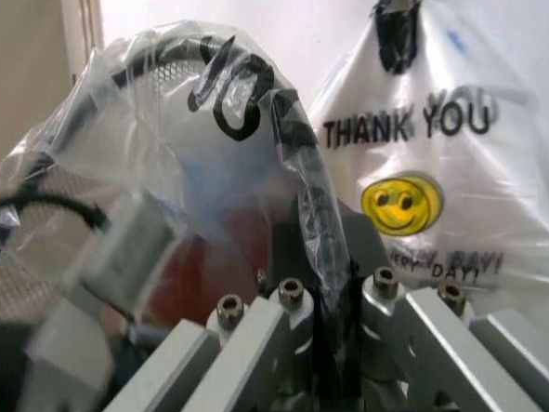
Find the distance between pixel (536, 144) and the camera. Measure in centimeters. Roughly 33.1 cm.
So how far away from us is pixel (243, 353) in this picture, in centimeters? Roughly 6.9 cm.
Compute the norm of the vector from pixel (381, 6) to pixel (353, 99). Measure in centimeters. Roughly 9.5 cm.
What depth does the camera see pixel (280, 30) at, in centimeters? Roughly 51.6 cm.
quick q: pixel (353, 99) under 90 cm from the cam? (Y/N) Y.
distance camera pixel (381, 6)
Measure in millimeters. Roughly 400 mm.
